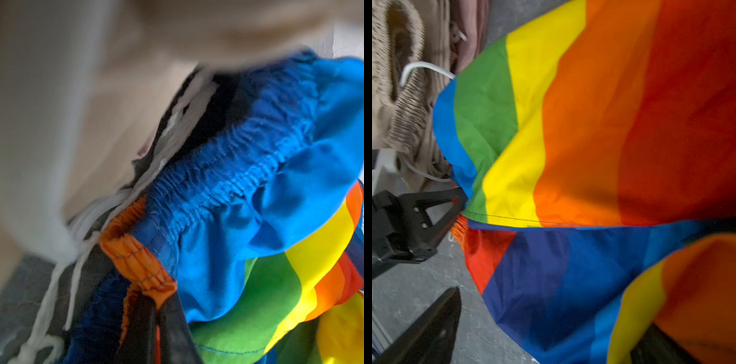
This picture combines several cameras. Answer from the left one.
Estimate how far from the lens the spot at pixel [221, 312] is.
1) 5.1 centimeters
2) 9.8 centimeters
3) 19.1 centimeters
2)
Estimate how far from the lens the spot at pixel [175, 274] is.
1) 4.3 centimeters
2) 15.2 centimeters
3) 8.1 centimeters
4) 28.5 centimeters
3)
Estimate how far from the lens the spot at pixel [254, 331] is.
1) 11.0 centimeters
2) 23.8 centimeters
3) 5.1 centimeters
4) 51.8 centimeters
1)
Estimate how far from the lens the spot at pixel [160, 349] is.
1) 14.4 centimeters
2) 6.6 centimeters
2)
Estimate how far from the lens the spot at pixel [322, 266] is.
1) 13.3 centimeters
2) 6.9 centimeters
1)
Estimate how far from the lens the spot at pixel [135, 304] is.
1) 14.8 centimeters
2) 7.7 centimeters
2)
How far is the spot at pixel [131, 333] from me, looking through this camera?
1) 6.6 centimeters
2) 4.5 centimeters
1)
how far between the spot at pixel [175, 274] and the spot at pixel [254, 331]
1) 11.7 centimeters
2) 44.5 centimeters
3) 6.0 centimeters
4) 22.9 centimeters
3)
